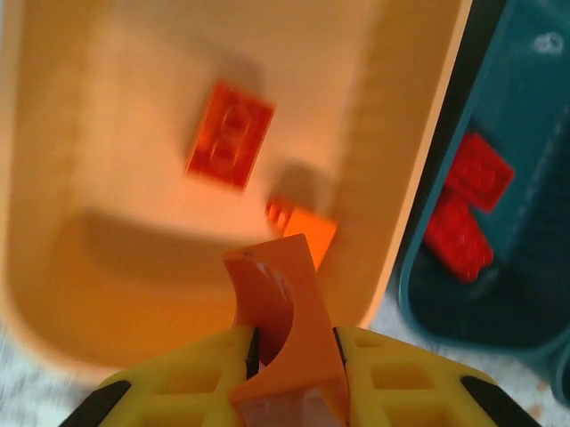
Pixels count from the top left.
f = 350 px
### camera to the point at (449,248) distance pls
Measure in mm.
approx. 238 millimeters

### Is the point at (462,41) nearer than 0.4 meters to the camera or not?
yes

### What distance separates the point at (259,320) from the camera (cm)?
approx. 8.9 centimeters

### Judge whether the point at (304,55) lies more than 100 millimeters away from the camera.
yes

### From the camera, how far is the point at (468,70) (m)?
approx. 0.167 meters

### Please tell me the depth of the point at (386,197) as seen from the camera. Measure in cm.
approx. 17.5 centimeters

